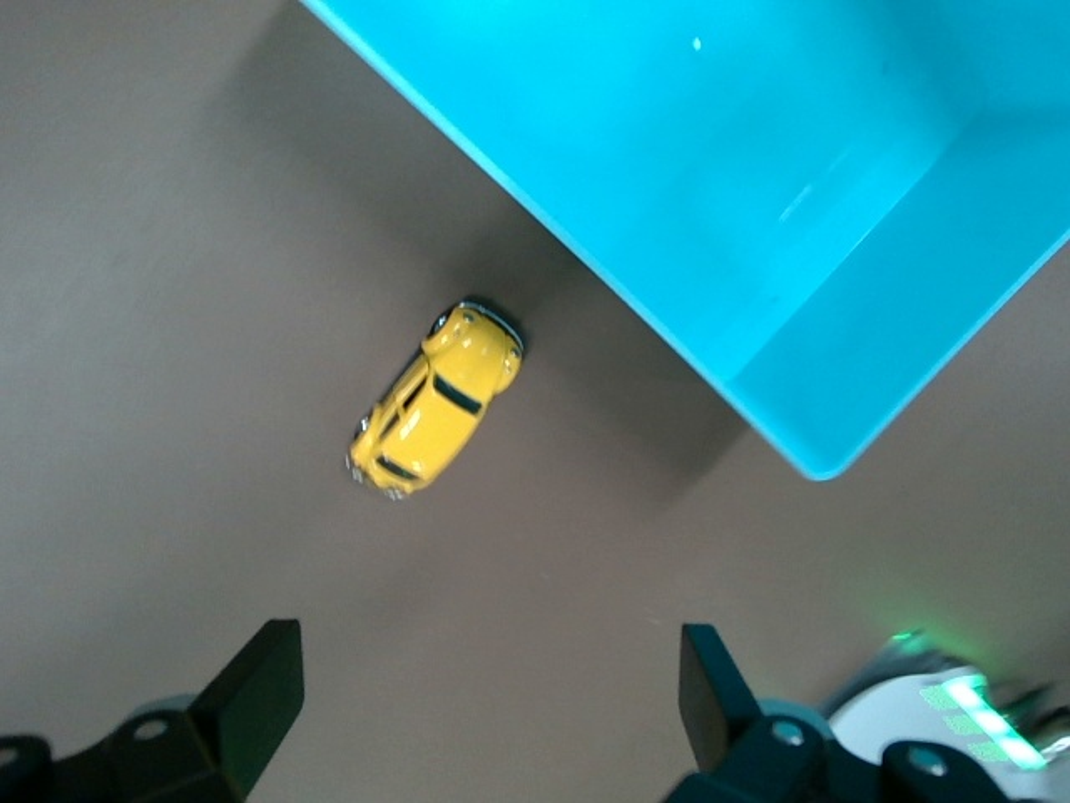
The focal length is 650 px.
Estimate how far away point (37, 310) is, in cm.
29.3
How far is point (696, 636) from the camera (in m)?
0.137
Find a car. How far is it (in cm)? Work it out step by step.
Pixel: (438, 397)
Endpoints: (374, 486), (500, 315)
Span in pixels = sqrt((500 - 374)^2 + (486 - 315)^2) = 212 px
Real span: about 11.2 cm
Depth = focal length * real span / span in pixels = 650 * 11.2 / 212 = 34.3 cm
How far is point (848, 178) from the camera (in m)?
0.366
